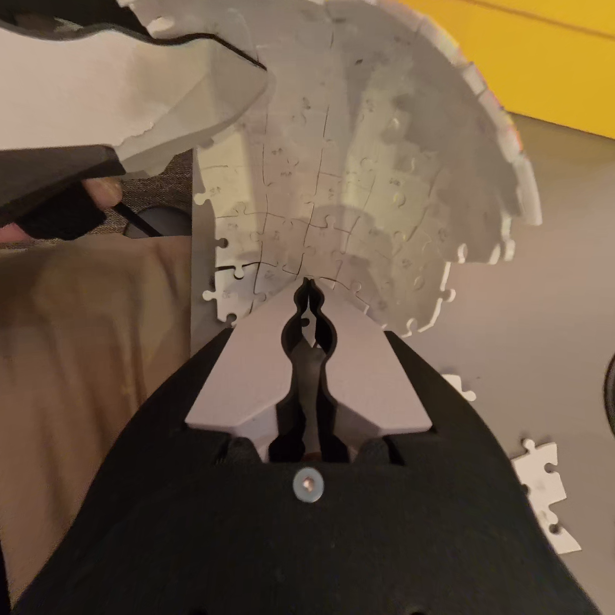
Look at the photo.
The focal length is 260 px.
**Distance of the spot at (155,323) from camera < 0.07 meters? Yes or no?**
No

**Depth reading at the spot at (287,14)? Report lengths in meters.**
0.063 meters

**Does the spot at (94,146) lie farther from the camera than the spot at (443,168)? Yes or no?**
No

**Does the spot at (400,375) sit beyond the 0.1 meters mark from the camera? Yes or no?**
No

**camera to the spot at (465,246) distance pls
Report lengths in meters.**
0.086 meters

